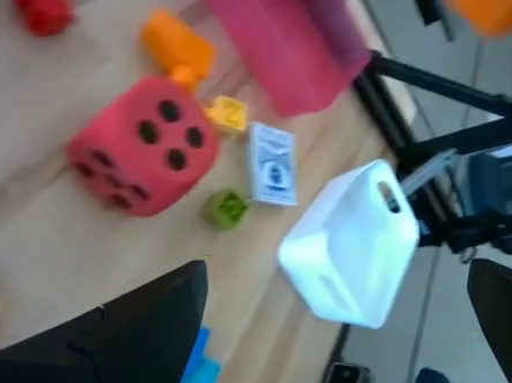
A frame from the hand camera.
Q: What's smaller in real life, the green die at (227, 206) or the red die at (142, 152)?
A: the green die
B: the red die
A: A
Q: Does the red die at (142, 152) need to be pushed right or left to be horizontally centred in the photo?
A: right
B: left
A: A
Q: depth check: moving the red die at (142, 152) to the pink bin at (296, 36), does it go closer to the camera or farther from it?
A: closer
B: farther
A: B
